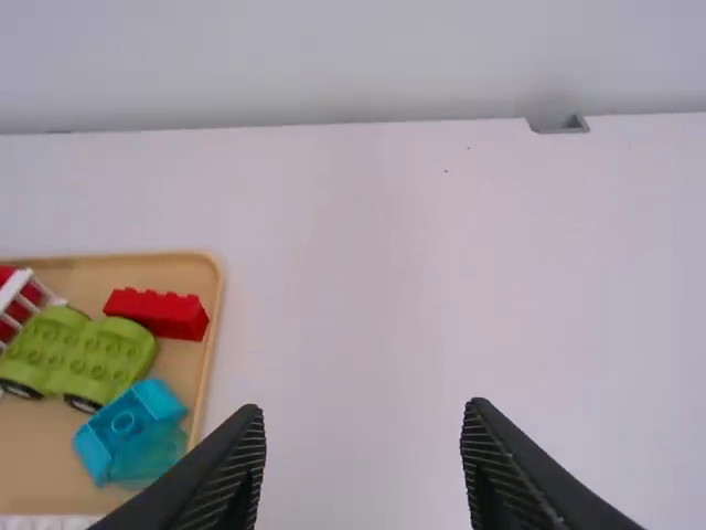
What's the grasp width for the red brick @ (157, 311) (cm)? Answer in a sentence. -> My estimate is 3.0 cm.
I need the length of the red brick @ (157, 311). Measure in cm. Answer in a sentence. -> My estimate is 7.0 cm.
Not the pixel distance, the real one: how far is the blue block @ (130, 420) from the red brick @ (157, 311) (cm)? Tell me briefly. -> Close to 7.2 cm.
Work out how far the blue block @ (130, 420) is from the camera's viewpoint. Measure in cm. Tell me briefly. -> Close to 26.0 cm.
